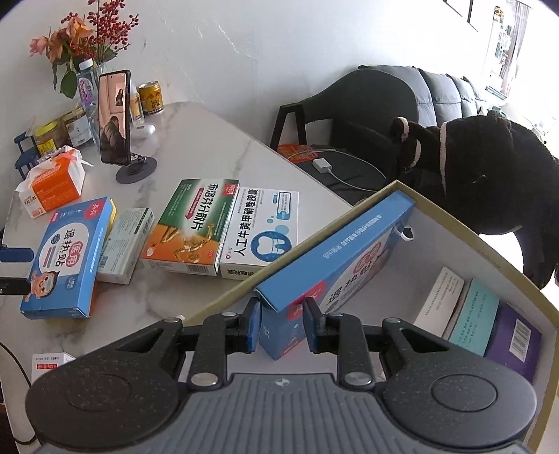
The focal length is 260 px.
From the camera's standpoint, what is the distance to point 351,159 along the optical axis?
1032 millimetres

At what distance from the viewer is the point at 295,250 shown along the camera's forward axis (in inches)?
6.86

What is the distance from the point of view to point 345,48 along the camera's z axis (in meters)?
0.885

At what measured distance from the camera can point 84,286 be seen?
217 mm

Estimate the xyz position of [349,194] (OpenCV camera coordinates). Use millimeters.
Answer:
(231, -166, 873)

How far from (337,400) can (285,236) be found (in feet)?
0.805

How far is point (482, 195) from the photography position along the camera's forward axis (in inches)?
21.58

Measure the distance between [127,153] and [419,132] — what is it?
0.719m

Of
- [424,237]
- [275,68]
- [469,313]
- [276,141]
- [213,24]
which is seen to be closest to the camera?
[469,313]

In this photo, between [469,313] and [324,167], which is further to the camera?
[324,167]

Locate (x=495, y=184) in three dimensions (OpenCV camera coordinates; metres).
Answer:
(0.573, -0.155, 0.513)

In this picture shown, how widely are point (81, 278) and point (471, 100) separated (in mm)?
2703

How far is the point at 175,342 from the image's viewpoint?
79 millimetres

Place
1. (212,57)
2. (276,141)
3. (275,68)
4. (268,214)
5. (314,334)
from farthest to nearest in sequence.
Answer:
1. (276,141)
2. (275,68)
3. (212,57)
4. (268,214)
5. (314,334)

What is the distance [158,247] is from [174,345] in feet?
0.682

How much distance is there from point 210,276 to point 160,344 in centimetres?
22.3

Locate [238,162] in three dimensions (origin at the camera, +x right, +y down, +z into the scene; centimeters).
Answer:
(-7.8, -14.2, 44.5)

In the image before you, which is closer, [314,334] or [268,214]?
[314,334]

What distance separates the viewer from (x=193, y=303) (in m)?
0.266

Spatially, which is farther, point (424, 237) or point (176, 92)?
point (176, 92)

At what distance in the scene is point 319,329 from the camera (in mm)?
98

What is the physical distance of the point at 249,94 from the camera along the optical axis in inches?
31.91

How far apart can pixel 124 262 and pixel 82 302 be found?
0.247 ft
